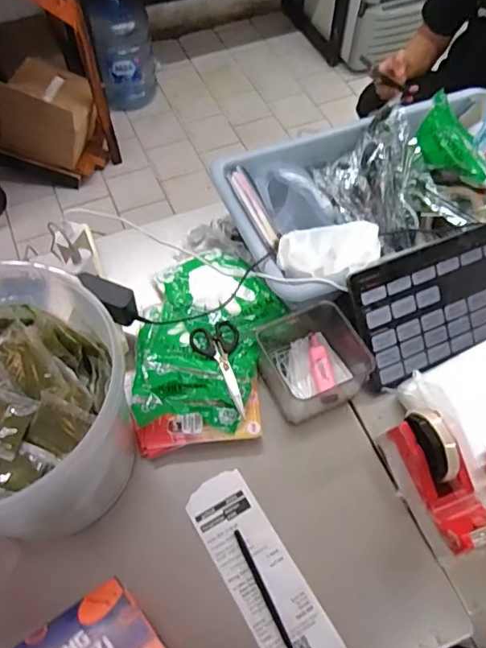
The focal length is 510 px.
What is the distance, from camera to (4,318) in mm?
566

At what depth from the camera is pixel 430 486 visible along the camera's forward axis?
0.564 metres

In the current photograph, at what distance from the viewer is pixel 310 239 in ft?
2.358

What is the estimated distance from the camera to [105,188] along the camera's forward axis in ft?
7.142

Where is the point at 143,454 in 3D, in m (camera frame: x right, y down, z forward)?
(-0.125, 0.164, 0.626)

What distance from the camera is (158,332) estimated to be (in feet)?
2.356

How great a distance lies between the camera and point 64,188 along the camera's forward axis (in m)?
2.163

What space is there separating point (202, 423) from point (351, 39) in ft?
8.097

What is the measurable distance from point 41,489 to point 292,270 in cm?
43.7

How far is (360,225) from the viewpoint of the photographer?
72.0 centimetres

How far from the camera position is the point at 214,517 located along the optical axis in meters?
0.593

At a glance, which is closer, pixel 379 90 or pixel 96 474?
pixel 96 474

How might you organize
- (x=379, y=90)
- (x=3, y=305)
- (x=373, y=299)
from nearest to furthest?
(x=3, y=305)
(x=373, y=299)
(x=379, y=90)

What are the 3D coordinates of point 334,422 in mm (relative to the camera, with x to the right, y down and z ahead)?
(121, 131, 673)

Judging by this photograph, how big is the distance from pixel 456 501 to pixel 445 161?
52.8 centimetres

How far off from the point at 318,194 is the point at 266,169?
10.9cm

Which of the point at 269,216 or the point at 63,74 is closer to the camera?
the point at 269,216

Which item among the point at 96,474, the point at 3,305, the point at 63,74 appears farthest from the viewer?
the point at 63,74

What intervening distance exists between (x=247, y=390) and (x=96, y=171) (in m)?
1.792

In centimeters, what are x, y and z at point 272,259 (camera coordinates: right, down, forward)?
(3.9, -8.6, 70.1)

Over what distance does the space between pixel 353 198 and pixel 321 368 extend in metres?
0.294

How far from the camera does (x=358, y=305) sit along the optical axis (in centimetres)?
66.0

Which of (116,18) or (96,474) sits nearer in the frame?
(96,474)
